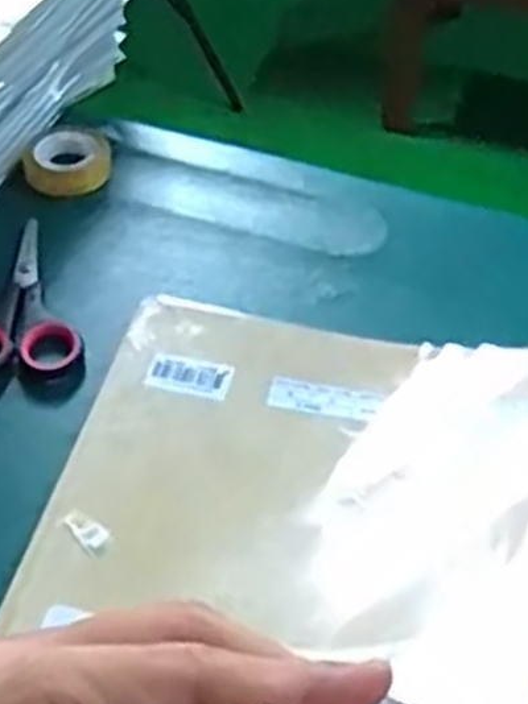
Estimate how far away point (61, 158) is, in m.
0.569
